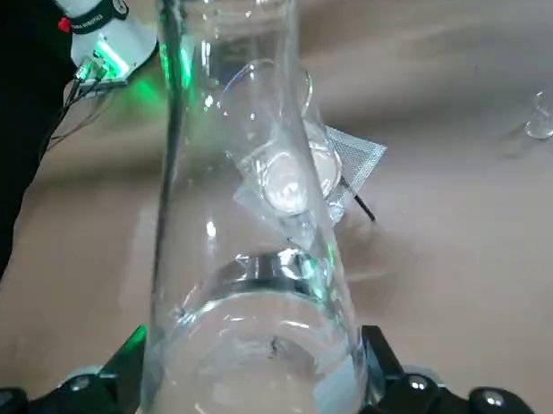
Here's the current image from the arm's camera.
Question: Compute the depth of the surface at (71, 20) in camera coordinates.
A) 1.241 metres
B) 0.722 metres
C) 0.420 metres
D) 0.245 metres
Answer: B)

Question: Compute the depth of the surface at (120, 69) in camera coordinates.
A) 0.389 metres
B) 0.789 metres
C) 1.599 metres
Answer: B)

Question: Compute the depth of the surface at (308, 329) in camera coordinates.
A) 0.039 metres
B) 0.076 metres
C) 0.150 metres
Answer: C)

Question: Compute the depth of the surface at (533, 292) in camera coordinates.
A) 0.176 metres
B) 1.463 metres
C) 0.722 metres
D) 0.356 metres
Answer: D)

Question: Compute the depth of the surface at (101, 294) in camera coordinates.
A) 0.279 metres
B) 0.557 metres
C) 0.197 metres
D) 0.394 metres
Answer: B)

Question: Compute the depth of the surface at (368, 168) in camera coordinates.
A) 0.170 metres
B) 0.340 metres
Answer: B)

